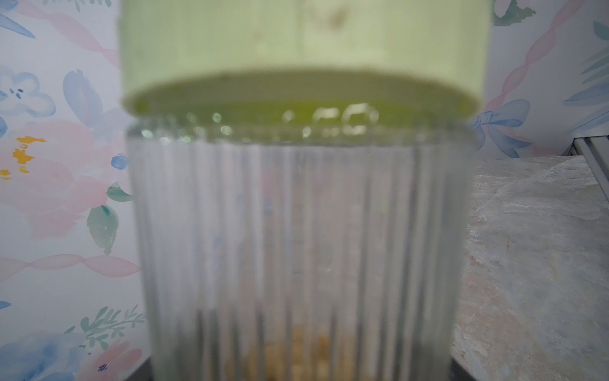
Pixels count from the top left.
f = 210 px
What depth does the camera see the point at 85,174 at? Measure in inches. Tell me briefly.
The camera is separated from the point at 85,174 by 15.5 in.

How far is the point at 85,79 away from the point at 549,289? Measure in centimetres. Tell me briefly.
The straight-line distance between the point at 85,79 and the point at 549,289 is 81.3 cm.

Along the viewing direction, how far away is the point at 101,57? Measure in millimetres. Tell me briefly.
Looking through the camera, the point at 101,57 is about 408 mm away.

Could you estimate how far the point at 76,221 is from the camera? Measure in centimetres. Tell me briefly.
Seen from the camera, the point at 76,221 lies at a depth of 38.7 cm.

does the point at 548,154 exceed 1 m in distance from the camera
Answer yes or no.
no

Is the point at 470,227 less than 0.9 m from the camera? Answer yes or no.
yes

